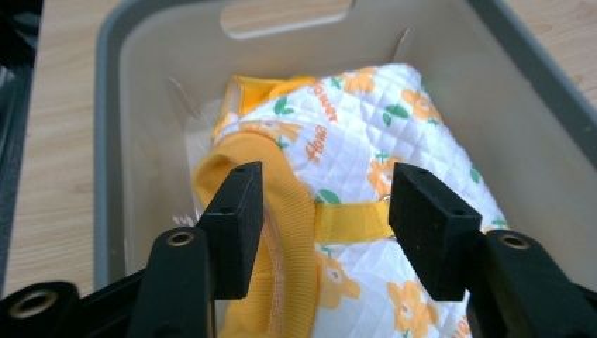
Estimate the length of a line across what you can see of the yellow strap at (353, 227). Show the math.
Real size: about 1.9 cm
Endpoints: (353, 204), (354, 242)
Size in pixels = sqrt((354 - 353)^2 + (242 - 204)^2) = 38 px
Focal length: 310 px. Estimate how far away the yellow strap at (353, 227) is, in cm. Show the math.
Distance from the camera = focal length * real size / size in pixels = 310 * 1.9 / 38 = 15.5 cm
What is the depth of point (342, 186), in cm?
15.4
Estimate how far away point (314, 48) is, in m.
0.206
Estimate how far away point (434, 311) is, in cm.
14.7
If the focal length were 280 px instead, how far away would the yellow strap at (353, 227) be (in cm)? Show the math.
Distance from the camera = focal length * real size / size in pixels = 280 * 1.9 / 38 = 14.0 cm
